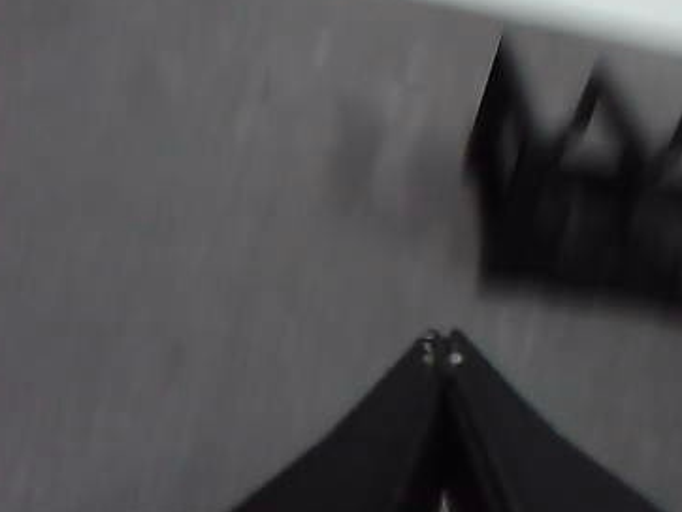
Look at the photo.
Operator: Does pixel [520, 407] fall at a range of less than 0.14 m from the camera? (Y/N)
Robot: Y
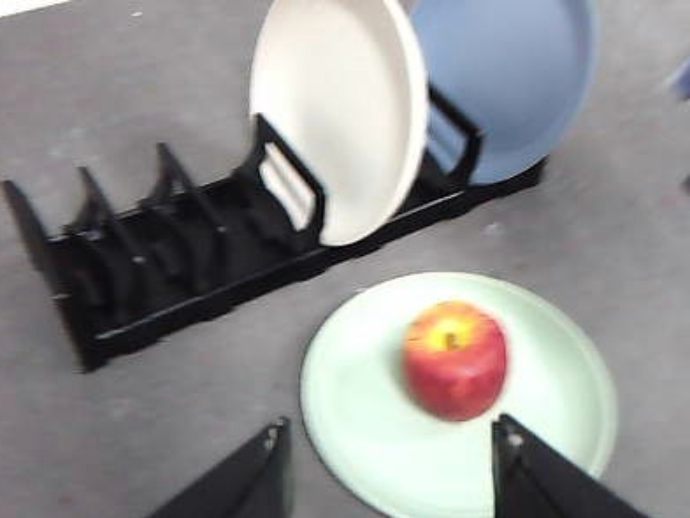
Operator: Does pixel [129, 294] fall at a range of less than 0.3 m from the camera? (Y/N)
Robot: N
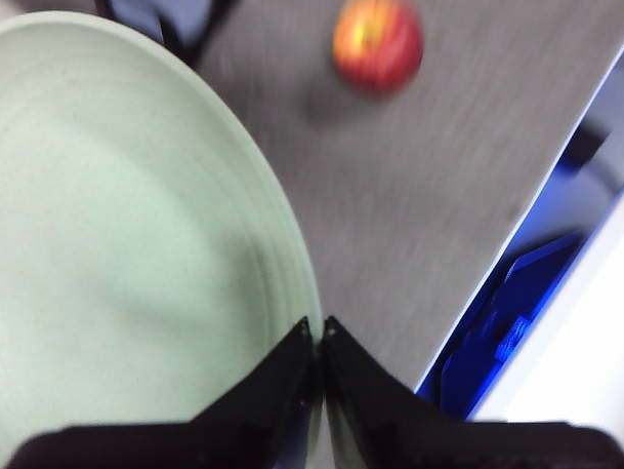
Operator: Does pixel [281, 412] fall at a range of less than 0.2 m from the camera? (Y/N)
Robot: Y
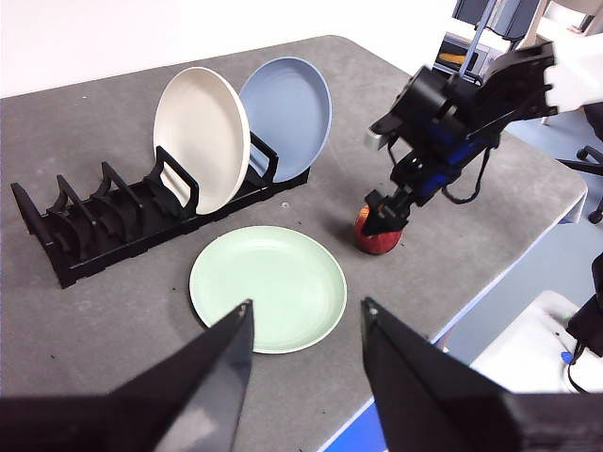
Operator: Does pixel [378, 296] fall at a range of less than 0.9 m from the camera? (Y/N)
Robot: Y
